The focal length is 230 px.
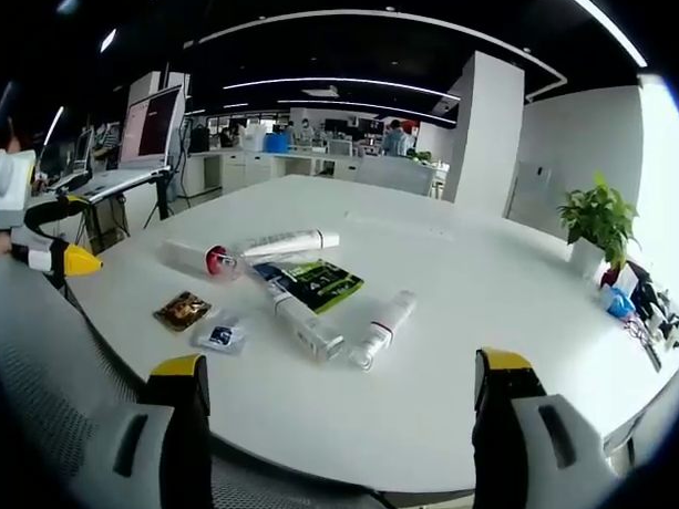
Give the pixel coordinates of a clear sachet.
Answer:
[222, 336]

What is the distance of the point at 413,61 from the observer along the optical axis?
263.7cm

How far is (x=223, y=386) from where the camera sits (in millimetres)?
168

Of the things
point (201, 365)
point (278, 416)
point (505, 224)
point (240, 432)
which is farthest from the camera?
point (505, 224)

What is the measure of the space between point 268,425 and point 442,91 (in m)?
5.152

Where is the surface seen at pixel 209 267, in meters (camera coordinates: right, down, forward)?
(-0.192, 0.019, 0.308)

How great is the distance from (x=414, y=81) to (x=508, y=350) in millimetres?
4821

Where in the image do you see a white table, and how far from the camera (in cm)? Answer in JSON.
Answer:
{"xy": [476, 277], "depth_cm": 40.2}

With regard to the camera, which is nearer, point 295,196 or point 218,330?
point 218,330

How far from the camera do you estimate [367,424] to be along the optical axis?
6.16 inches

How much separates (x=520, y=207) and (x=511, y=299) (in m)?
2.917

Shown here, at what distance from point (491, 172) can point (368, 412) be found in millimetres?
2798

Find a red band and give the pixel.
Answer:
[381, 325]

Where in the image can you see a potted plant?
[596, 226]

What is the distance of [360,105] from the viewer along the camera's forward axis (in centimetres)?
484.7

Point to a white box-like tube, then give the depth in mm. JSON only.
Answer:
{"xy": [305, 324], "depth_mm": 222}

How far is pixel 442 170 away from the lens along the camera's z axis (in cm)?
417.4

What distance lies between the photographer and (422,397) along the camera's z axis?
0.181 metres

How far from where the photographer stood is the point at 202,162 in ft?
9.793

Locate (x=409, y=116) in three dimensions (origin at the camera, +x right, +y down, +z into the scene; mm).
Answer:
(1702, -3378, 4824)

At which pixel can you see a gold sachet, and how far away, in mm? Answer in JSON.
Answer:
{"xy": [183, 310], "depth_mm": 240}

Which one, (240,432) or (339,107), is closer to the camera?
(240,432)

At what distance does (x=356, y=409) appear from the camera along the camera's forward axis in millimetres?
169
